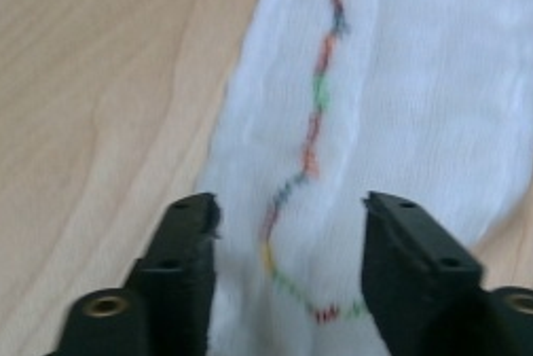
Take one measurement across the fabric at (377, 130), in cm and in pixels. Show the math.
Physical span ≈ 10.5 cm
Endpoints: (247, 36), (499, 219)
Span in the image = √((499 − 247)² + (219 − 36)²) = 311 px
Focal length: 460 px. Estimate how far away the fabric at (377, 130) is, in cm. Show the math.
Distance from the camera = focal length × physical span ÷ span in the image = 460 × 10.5 ÷ 311 = 15.5 cm
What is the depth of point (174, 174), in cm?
14.3
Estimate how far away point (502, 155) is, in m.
0.15
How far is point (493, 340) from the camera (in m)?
0.07
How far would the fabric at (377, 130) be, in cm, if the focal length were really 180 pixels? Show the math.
Distance from the camera = focal length × physical span ÷ span in the image = 180 × 10.5 ÷ 311 = 6.1 cm
